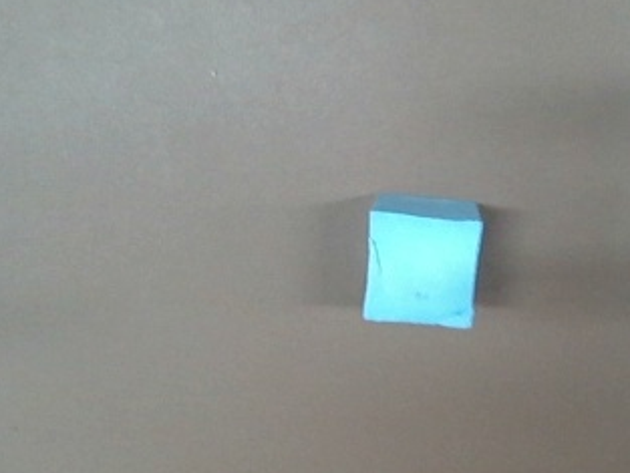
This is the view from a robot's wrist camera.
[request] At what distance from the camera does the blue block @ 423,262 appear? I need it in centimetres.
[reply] Approx. 41.6cm.
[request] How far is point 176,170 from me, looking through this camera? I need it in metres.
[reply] Approx. 0.481m.
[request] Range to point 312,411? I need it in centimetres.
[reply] Approx. 50.0cm.
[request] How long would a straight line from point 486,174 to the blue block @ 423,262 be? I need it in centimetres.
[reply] Approx. 7.8cm.
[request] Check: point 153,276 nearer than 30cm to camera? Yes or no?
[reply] No.
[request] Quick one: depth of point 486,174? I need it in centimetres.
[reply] Approx. 45.7cm.
